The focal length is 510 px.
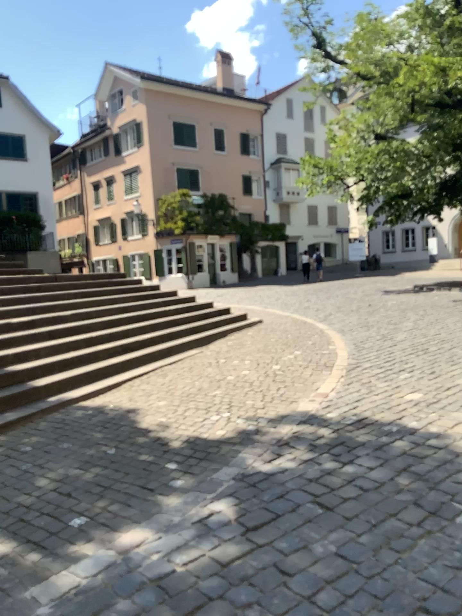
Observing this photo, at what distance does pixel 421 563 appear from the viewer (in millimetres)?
2393

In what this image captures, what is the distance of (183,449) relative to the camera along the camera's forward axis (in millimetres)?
4020

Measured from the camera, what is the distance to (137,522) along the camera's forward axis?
297 centimetres

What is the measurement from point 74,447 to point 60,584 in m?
1.77

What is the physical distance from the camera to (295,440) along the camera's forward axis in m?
4.09

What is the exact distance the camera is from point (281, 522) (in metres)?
2.85

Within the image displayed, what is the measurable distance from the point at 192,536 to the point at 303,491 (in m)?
0.81

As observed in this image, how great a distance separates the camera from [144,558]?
2.61 metres

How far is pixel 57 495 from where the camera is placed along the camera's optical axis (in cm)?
334

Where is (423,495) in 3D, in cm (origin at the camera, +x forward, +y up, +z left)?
(304, -113, -114)

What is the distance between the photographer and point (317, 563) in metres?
2.45

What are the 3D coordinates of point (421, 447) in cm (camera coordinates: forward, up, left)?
(378, -105, -140)

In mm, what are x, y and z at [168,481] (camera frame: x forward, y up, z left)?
(3500, -1203, 436)

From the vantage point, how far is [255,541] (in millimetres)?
2670
